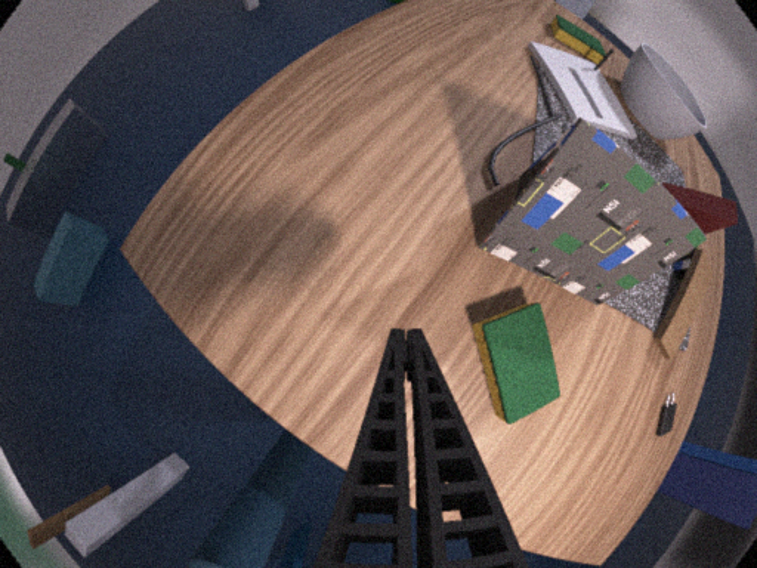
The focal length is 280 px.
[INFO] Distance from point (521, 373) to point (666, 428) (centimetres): 34
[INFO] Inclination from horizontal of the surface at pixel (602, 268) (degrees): 73
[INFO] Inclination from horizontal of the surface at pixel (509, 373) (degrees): 0
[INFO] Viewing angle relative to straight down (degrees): 8
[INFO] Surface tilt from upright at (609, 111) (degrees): 90
